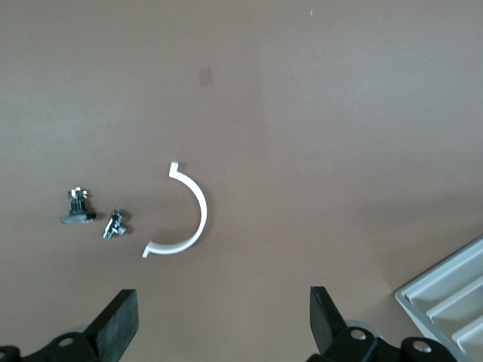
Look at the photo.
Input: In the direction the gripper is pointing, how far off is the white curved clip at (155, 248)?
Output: Around 397 millimetres to go.
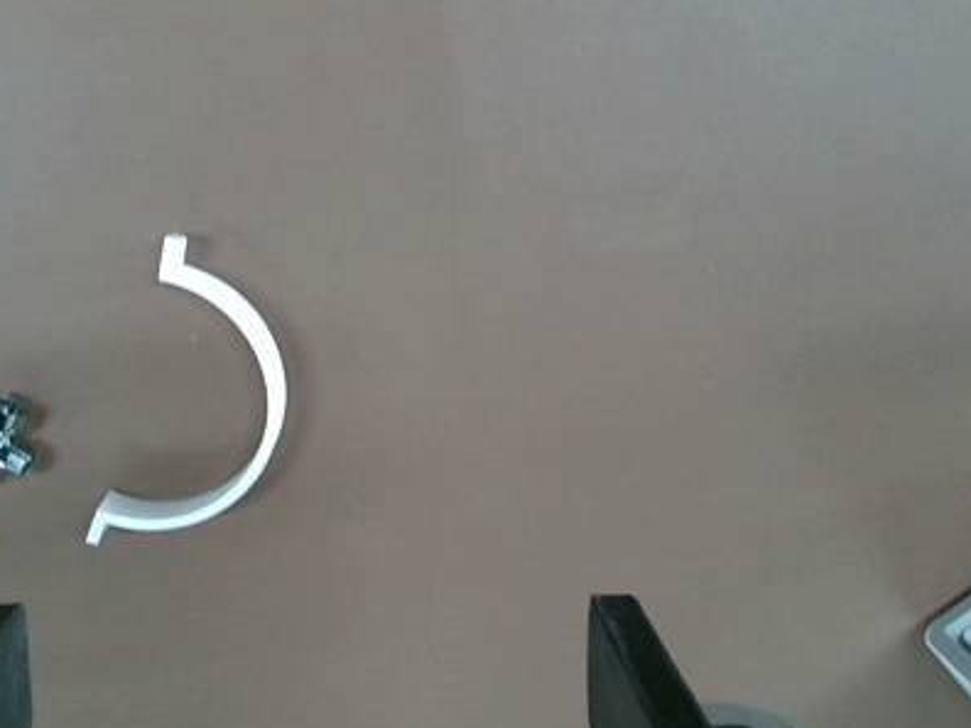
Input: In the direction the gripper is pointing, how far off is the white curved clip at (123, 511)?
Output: Around 403 millimetres to go.
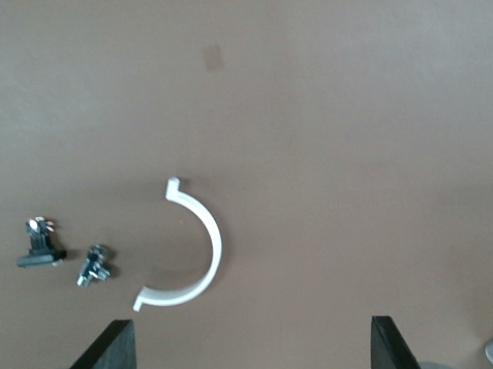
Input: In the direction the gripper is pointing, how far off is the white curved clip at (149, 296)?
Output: Around 387 millimetres to go.
